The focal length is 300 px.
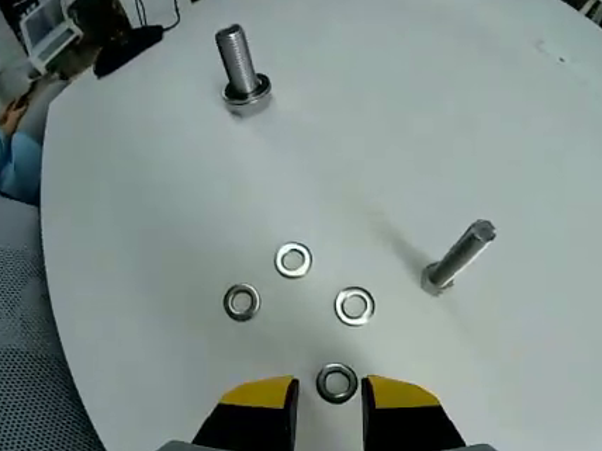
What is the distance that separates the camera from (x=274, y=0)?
1.099ft

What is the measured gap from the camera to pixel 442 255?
0.15 meters

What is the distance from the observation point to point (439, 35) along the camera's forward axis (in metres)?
0.25

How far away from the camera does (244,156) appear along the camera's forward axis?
195 millimetres

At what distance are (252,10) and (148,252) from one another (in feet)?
1.14

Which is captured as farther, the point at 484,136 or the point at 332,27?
the point at 332,27

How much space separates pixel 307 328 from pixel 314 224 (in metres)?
0.06

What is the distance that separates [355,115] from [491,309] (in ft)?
0.51

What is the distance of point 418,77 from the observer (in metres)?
0.22

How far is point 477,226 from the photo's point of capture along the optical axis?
8.7 cm

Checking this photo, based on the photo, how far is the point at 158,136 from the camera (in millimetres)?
222

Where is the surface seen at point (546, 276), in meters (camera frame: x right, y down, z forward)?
(0.147, 0.028, 0.131)

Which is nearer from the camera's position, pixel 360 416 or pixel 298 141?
pixel 360 416

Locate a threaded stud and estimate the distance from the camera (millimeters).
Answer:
[239,61], 175 millimeters

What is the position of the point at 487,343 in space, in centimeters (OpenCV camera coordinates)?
(9.6, 6.0, 12.3)

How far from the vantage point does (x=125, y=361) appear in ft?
0.47

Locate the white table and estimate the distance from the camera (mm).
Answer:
[522, 96], 200 mm

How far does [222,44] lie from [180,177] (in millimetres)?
96

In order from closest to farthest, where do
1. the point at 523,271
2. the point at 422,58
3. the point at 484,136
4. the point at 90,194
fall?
1. the point at 523,271
2. the point at 484,136
3. the point at 90,194
4. the point at 422,58
